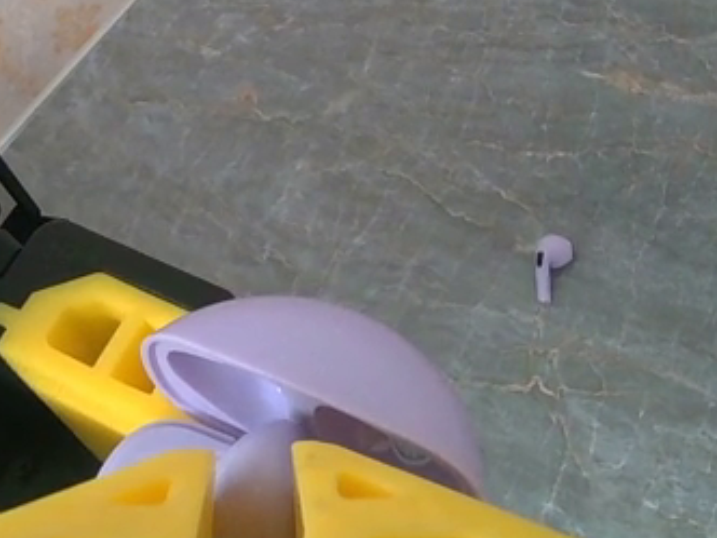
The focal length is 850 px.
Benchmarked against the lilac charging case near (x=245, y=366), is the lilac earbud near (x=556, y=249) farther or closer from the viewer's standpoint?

Farther.

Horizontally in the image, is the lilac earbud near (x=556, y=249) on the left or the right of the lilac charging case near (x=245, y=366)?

Right.

